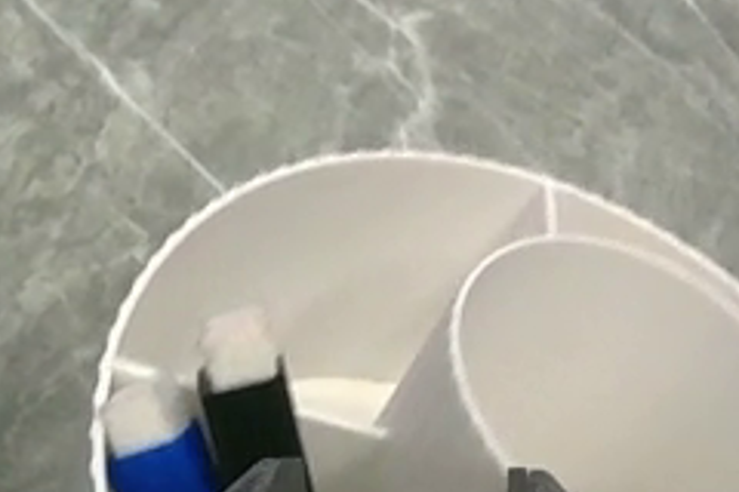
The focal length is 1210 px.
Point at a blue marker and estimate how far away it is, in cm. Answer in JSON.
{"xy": [158, 450], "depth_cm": 16.4}
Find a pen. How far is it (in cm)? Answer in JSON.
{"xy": [247, 388], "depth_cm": 17.0}
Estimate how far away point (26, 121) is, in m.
0.328
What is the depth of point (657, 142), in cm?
45.3
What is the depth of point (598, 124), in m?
0.444
